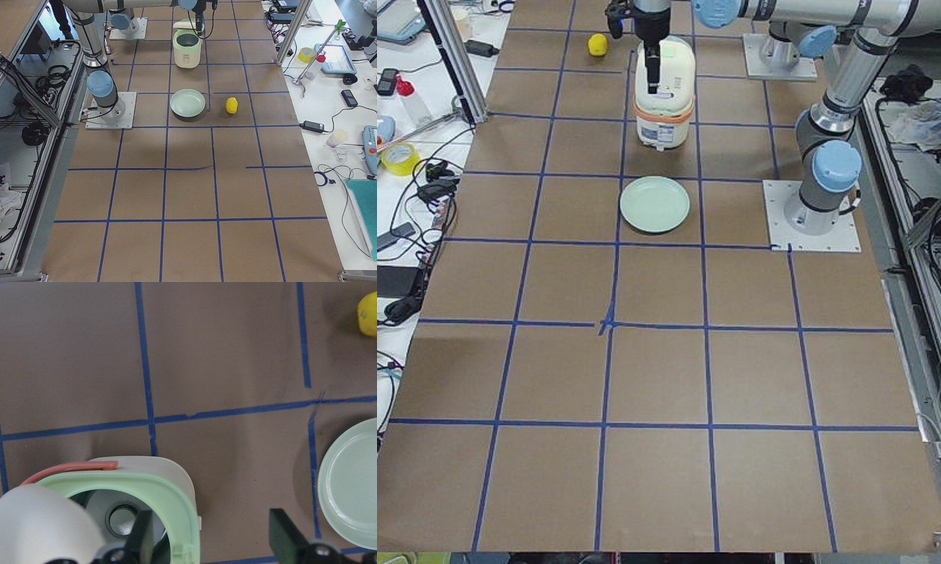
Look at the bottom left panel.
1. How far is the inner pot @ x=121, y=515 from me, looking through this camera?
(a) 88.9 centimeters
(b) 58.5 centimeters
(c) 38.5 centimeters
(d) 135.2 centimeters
c
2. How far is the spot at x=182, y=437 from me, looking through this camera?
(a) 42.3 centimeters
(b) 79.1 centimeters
a
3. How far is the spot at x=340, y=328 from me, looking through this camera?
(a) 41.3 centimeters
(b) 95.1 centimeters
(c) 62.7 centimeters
a
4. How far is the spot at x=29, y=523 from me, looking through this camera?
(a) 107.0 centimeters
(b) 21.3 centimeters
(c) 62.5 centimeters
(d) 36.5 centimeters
b
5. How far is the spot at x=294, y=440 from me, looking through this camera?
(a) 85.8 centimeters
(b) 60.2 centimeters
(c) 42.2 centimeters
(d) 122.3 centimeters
c
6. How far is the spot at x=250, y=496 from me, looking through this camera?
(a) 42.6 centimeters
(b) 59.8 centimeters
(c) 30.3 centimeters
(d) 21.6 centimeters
a
